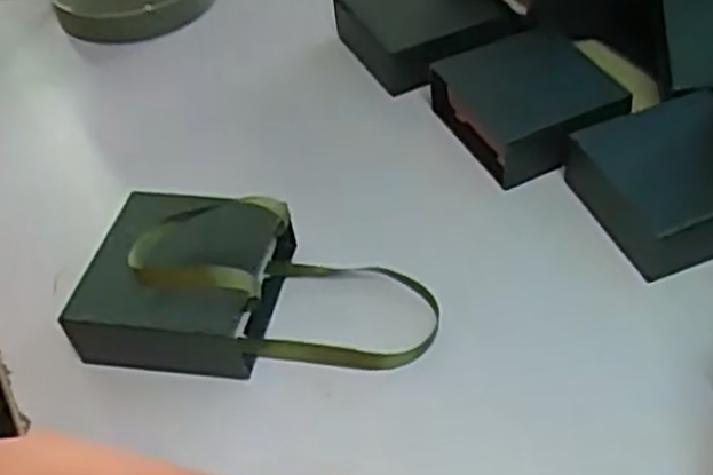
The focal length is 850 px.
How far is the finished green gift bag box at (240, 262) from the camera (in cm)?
42.4
